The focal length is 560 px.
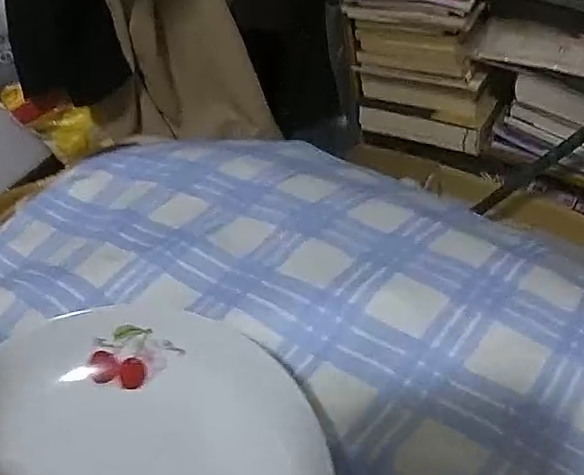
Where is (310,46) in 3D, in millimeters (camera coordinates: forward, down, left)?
(951, -339, -32)

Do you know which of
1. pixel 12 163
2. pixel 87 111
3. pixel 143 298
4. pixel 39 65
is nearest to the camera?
pixel 143 298

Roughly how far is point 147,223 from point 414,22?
0.601 metres

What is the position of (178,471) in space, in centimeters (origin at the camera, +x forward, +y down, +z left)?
(20.0, 8.9, 4.4)

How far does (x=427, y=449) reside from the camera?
0.189 metres

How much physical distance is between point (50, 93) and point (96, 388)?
0.792 meters

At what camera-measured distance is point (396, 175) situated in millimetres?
934

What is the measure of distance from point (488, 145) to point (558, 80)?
0.165 metres

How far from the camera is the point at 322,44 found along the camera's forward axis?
37.31 inches

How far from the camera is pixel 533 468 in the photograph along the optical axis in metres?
0.176

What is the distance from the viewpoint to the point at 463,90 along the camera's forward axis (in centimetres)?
80.9

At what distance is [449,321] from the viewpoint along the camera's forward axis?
231mm

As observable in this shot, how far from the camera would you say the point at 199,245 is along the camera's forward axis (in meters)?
0.295

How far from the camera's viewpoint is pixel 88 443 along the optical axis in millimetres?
213

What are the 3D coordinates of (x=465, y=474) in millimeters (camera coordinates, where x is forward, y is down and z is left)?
(180, 82, -63)

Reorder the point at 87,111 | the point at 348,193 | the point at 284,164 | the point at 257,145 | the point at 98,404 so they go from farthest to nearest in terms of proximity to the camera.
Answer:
the point at 87,111 > the point at 257,145 > the point at 284,164 > the point at 348,193 > the point at 98,404

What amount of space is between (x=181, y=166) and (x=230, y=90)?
59.2 centimetres

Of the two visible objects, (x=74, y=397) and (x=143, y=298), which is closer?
(x=74, y=397)

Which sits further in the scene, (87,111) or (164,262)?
(87,111)

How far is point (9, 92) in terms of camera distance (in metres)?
0.880

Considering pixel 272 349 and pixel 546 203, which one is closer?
pixel 272 349

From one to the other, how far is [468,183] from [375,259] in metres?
0.663

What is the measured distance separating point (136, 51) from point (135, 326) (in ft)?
2.523
